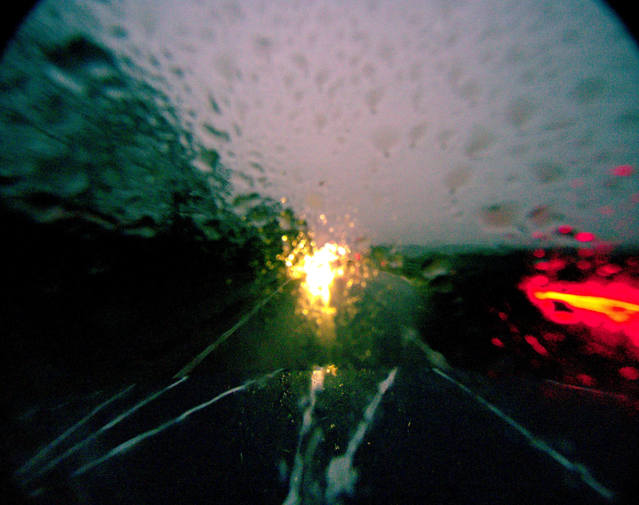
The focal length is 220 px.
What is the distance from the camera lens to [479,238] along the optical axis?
216 centimetres

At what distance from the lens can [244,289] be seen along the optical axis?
12046mm

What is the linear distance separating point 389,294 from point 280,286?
227 inches

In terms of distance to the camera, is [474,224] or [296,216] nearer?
[474,224]

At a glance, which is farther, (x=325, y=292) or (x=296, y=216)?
(x=296, y=216)

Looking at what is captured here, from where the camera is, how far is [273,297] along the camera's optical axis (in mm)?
8634

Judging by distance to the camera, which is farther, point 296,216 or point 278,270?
point 296,216

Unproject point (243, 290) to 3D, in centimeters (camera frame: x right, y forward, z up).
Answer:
(-403, 1171, -184)

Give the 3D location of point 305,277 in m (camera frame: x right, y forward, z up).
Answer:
(-1.01, 15.22, -1.54)

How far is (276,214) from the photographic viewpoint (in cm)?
4857

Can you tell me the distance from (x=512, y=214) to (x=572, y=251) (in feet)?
1.83

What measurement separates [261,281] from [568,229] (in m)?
15.0

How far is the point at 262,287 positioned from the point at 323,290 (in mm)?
4164

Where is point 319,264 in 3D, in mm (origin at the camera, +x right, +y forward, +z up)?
(-150, 28849, -1181)

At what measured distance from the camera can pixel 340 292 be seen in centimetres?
918

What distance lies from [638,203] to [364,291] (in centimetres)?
784

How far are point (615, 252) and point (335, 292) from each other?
26.0 ft

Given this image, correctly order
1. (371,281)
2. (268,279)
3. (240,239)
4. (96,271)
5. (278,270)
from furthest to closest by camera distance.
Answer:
(278,270) → (240,239) → (268,279) → (371,281) → (96,271)

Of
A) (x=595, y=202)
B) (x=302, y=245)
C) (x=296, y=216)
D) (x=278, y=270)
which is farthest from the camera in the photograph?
(x=302, y=245)

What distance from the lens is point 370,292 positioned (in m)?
9.00

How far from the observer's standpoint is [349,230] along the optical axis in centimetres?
252

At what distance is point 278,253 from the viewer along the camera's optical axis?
41.4 m

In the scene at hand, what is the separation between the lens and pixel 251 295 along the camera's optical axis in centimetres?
1020
